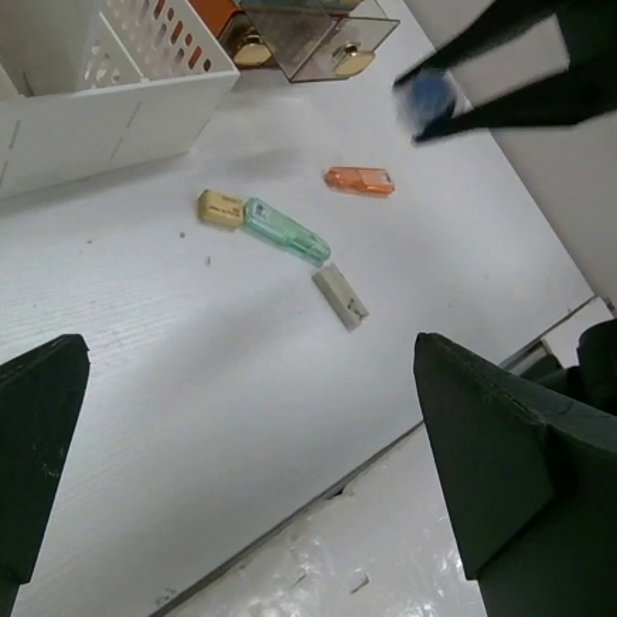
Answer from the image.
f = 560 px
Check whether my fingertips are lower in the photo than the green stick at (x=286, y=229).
Yes.
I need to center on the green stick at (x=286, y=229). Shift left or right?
Confirmed: right.
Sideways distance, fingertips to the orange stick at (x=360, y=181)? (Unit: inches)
It's 3.8 in to the right.
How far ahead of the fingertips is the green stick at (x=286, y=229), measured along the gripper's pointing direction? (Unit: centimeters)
Around 23.7 cm to go.
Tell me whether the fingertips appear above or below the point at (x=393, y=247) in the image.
The fingertips appear below the point at (x=393, y=247) in the image.
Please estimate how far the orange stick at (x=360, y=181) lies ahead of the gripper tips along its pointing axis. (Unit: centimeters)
Approx. 33.7 cm.
